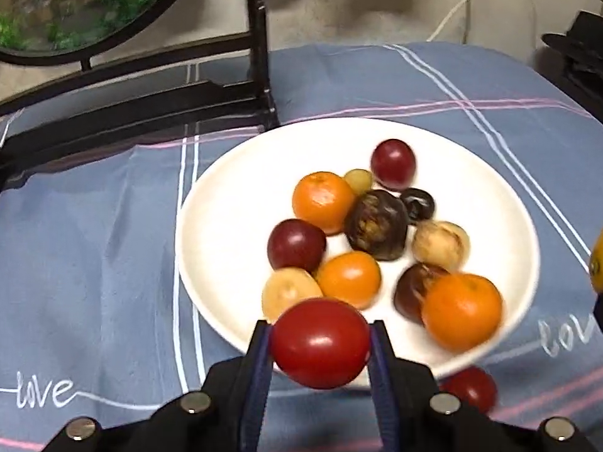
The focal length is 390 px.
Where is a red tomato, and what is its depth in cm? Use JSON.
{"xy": [320, 344], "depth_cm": 10.2}
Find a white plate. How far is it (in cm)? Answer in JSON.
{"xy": [218, 223], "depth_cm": 28.0}
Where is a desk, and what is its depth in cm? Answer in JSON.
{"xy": [67, 236], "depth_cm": 28.5}
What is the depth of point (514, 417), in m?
0.19
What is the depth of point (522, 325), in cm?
22.9
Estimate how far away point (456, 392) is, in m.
0.18
